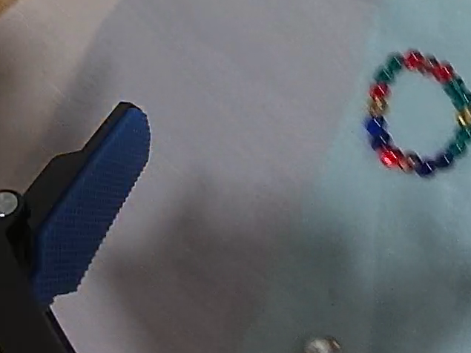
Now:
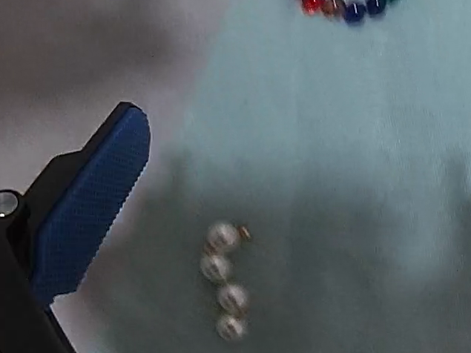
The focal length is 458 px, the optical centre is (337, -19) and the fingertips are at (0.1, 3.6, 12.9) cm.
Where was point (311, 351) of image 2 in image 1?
out of view
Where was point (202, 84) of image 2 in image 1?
[295, 228]
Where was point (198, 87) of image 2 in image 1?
[291, 231]
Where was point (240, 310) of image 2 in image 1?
out of view
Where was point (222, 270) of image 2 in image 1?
out of view
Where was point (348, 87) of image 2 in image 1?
[421, 230]
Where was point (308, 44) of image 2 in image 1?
[387, 193]
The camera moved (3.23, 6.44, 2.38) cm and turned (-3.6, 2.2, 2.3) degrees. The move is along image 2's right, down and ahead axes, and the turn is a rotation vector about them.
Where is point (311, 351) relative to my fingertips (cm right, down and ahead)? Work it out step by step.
In image 1: out of view, so can't triangulate
Estimated depth ≈ 12.4 cm
Right of the camera ≈ -0.9 cm
Down from the camera ≈ 13.3 cm
From the fingertips = (right, down, depth) - fingertips = (-0.9, 13.3, 12.4) - (0.1, 3.6, 12.9) = (-1.0, 9.7, -0.5) cm
Between the fingers? no
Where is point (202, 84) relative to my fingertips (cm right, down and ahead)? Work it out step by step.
In image 1: (295, 228)
Lens distortion: too large to triangulate
Estimated depth ≈ 17.5 cm
Right of the camera ≈ -5.4 cm
Down from the camera ≈ 4.1 cm
From the fingertips = (right, down, depth) - fingertips = (-5.4, 4.1, 17.5) - (0.1, 3.6, 12.9) = (-5.5, 0.5, 4.6) cm
Between the fingers? no
